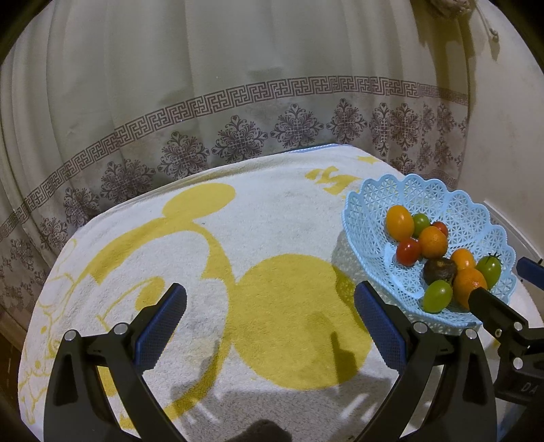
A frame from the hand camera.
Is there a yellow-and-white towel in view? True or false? True
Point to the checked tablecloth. This image doesn't seem to have a checked tablecloth in it.
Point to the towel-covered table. x=272, y=238
